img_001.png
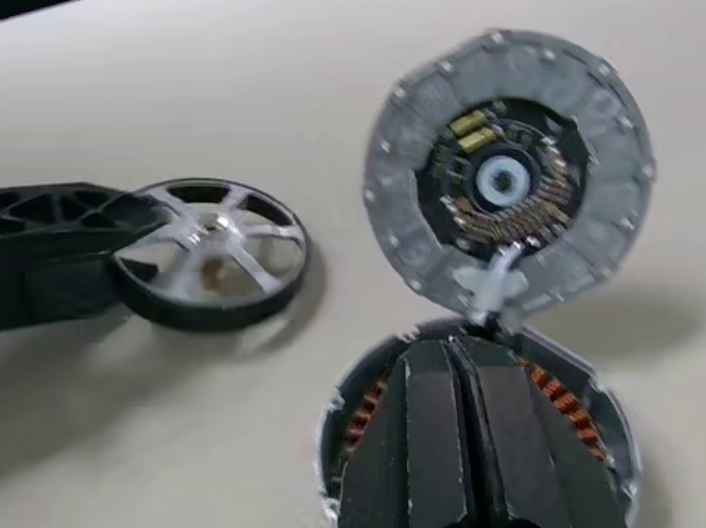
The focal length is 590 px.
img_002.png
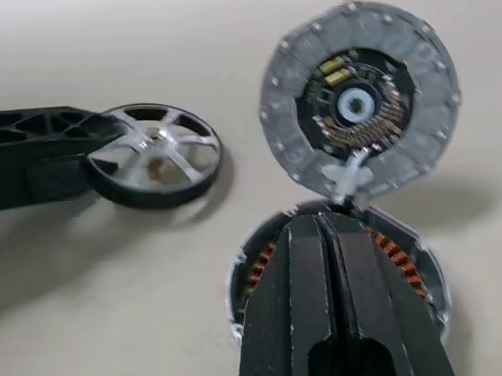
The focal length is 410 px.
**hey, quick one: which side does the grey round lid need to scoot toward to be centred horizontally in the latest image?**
left

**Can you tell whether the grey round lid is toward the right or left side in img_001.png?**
right

